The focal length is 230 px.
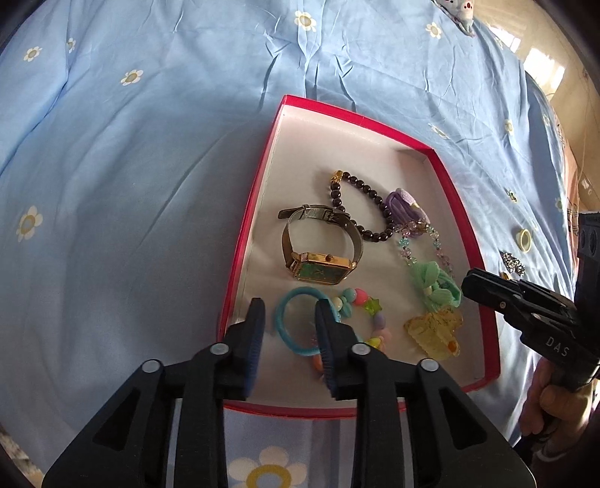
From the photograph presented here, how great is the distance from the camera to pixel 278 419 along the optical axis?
0.334 ft

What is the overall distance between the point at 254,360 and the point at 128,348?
90mm

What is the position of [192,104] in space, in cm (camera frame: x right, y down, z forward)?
(-12.7, -18.7, 24.2)

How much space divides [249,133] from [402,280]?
19.3 cm

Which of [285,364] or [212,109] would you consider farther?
[212,109]

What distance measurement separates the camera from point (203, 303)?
123 mm

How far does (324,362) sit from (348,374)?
0.016m

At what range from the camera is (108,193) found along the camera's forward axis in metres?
0.157

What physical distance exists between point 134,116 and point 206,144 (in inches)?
5.79

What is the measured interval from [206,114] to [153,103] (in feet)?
0.322

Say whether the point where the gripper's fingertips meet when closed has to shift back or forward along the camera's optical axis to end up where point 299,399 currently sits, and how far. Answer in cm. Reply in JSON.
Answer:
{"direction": "back", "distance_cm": 2.3}

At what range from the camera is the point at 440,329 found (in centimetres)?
12.3

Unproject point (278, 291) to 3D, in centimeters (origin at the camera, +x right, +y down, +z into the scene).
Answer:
(-0.7, 2.7, 13.8)

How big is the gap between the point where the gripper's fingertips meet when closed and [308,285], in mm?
22

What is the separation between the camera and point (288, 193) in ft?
0.590

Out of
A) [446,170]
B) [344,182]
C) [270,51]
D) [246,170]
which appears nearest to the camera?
[246,170]

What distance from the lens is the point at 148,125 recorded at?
0.207 m

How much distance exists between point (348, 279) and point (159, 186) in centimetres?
15.8

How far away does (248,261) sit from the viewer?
0.142 metres

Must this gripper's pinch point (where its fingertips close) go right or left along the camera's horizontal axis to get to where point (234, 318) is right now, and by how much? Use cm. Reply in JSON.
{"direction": "left", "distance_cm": 2.9}

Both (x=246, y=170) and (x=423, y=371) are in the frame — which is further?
(x=246, y=170)

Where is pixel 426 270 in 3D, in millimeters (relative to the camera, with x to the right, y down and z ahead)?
(106, 18, 156)

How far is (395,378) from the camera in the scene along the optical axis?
0.209 feet

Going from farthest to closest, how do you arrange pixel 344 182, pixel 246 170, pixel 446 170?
pixel 446 170
pixel 344 182
pixel 246 170

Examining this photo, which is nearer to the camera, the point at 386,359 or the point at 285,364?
the point at 386,359

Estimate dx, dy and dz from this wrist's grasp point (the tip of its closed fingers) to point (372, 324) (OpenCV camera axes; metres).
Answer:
(0.054, 0.015, 0.008)

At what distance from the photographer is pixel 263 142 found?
7.99 inches
